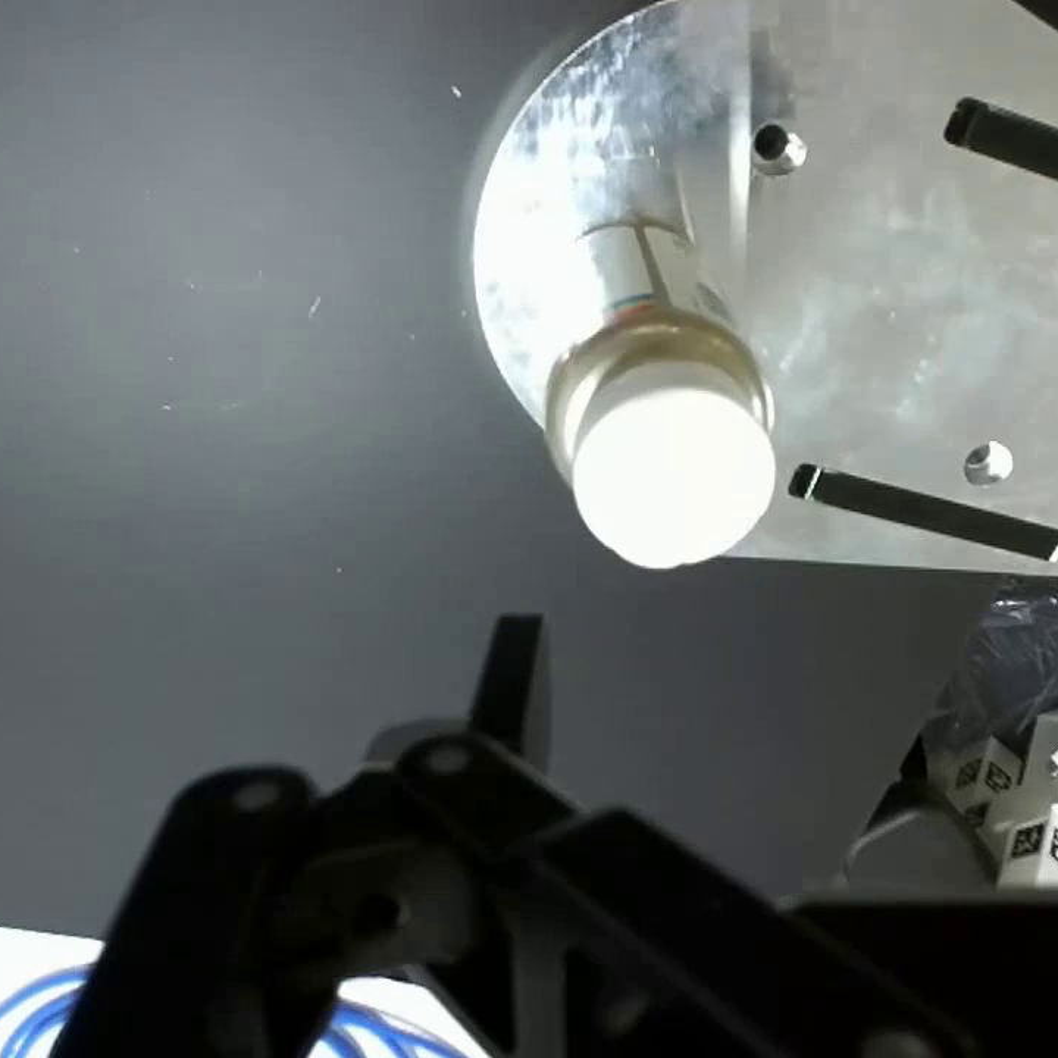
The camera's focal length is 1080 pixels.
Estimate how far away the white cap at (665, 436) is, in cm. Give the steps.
Real span ≈ 3.9 cm
Edges: (651, 362), (691, 563)
Apparent span = √((691 - 651)² + (563 - 362)²) = 205 px
Depth = focal length · real span / apparent span = 1080 · 3.9 / 205 = 20.5 cm
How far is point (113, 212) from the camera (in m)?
0.299
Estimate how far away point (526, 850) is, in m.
0.094
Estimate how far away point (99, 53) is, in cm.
28.0
